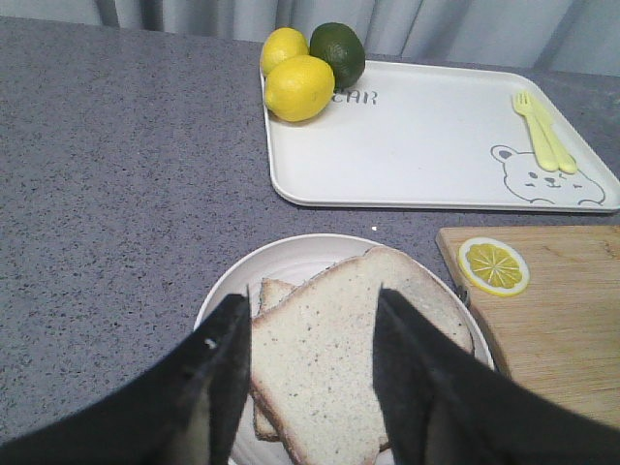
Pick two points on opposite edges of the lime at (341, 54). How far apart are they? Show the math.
True span ≈ 7.4 cm
Edges: (319, 26), (359, 76)
Span in pixels = √((359 - 319)² + (76 - 26)²) = 64 px
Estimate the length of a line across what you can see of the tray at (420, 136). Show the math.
True span ≈ 37.4 cm
Edges: (267, 132), (583, 138)
Span in pixels = √((583 - 267)² + (138 - 132)²) = 316 px
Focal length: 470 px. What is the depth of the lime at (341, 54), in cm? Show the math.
Depth = focal length · true span / span in pixels = 470 · 7.4 / 64 = 54.3 cm
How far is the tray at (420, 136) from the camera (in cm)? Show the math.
Depth = focal length · true span / span in pixels = 470 · 37.4 / 316 = 55.6 cm
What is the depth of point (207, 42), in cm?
61.3
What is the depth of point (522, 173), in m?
0.515
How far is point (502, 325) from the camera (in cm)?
35.2
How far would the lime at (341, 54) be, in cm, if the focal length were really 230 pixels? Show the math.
Depth = focal length · true span / span in pixels = 230 · 7.4 / 64 = 26.6 cm
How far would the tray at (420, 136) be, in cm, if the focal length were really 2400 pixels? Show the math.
Depth = focal length · true span / span in pixels = 2400 · 37.4 / 316 = 284.1 cm
